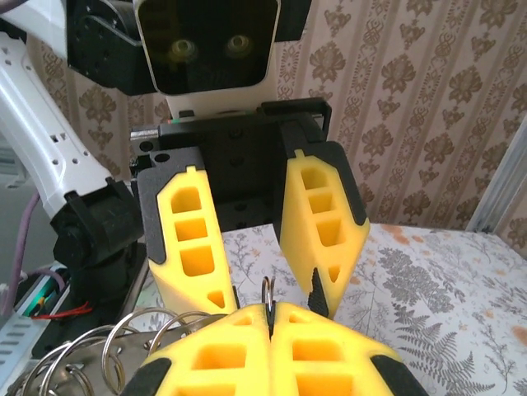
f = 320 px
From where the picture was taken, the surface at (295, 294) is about 466 mm away.
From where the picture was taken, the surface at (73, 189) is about 326 mm away.
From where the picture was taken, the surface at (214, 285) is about 107 mm away.
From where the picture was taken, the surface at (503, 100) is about 652 mm away.
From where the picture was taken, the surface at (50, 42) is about 269 mm away.
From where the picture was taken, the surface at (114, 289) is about 388 mm away.
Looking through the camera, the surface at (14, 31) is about 306 mm away.
